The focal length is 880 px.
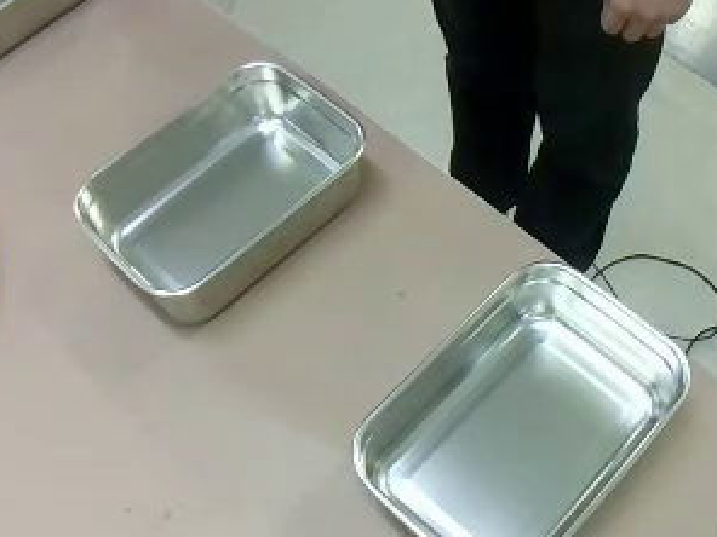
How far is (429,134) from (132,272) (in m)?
1.331

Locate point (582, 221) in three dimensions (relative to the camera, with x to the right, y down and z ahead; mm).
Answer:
(352, -77, 1348)

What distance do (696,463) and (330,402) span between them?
0.770ft

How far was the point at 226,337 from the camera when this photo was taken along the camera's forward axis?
0.579m

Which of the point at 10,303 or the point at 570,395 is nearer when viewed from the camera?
the point at 570,395

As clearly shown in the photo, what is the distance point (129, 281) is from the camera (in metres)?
0.609

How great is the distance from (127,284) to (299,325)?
0.429ft

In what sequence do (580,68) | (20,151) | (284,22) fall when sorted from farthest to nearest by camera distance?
(284,22), (580,68), (20,151)

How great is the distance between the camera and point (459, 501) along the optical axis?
51.0 cm

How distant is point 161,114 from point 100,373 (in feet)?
0.745

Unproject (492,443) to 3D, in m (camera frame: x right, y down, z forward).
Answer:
(0.082, 0.108, 0.528)

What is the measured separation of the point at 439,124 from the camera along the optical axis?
184.2 centimetres

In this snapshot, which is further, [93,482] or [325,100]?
[325,100]

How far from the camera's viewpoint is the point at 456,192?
2.056ft

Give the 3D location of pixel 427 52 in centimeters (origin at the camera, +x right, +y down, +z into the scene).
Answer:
(15.2, -49.8, 196.1)

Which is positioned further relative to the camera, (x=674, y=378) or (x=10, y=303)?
(x=10, y=303)

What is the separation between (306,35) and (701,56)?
930 millimetres

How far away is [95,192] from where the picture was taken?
1.950ft

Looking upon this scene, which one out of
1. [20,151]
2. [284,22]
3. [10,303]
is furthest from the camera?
[284,22]

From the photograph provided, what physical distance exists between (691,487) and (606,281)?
114.3 cm

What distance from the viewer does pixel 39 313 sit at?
0.601 metres

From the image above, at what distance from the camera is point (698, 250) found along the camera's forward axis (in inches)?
64.16

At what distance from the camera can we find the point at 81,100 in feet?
2.321
